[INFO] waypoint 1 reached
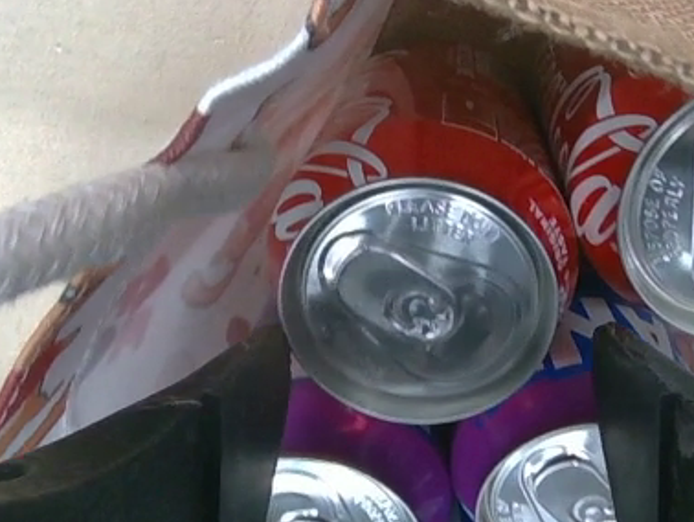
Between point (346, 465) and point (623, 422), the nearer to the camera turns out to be point (623, 422).
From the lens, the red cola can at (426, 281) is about 13.5 centimetres away.
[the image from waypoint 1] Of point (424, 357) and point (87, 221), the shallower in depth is point (87, 221).
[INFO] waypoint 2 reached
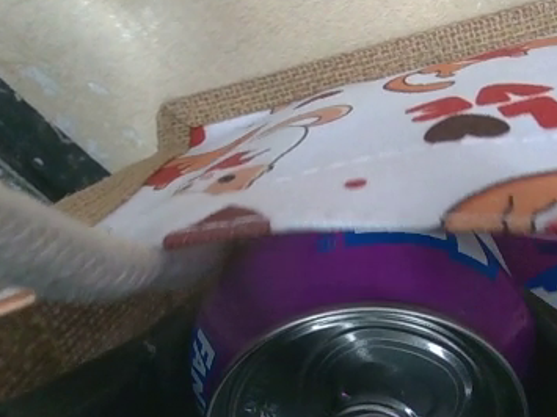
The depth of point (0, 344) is 11.6 centimetres.
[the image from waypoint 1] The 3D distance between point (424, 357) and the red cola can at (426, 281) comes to 1.7 centimetres.
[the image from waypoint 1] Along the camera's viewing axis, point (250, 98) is 9.3 centimetres out.
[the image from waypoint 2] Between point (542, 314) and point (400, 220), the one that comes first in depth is point (400, 220).
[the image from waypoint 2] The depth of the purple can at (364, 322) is 9.2 centimetres.
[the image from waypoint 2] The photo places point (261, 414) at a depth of 10.0 centimetres.
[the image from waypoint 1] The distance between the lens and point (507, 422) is 15.7 centimetres.
